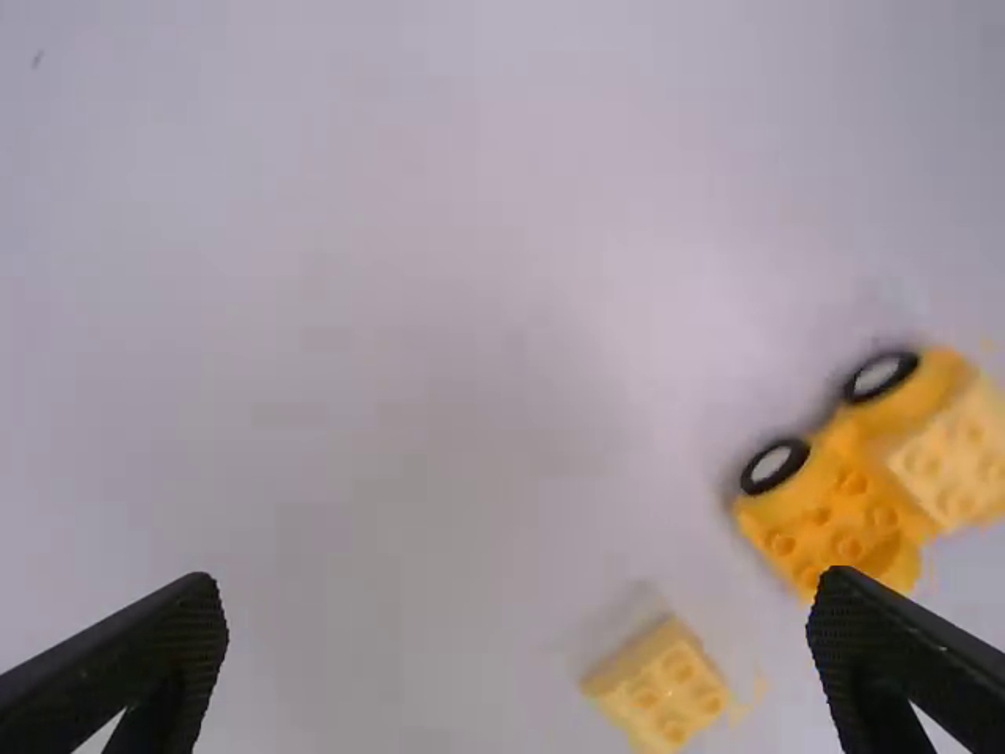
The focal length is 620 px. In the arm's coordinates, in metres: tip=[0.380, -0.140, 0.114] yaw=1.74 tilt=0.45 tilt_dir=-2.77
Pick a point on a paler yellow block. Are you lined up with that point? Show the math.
Paler yellow block: at (957, 456)
Where the gripper would land: (554, 466)
Gap right in the image ~ 0.127 m
Gap up in the image ~ 0.009 m
Image right, in the arm's axes = (cos(yaw), sin(yaw)) = (cos(1.74), sin(1.74)) = (-0.168, 0.986)
Image up, in the arm's axes = (-sin(yaw), cos(yaw)) = (-0.986, -0.168)
Move = gap right * image right + gap up * image up = 0.127 * (-0.168, 0.986) + 0.009 * (-0.986, -0.168) = (-0.030, 0.124) m
New position = tip + move = (0.380, -0.140) + (-0.030, 0.124) = (0.350, -0.016) m
Length of the move = sqrt((-0.030)**2 + 0.124**2) = 0.128 m
Lined up (within 0.02 m)? 0.128 >= 0.02, so no
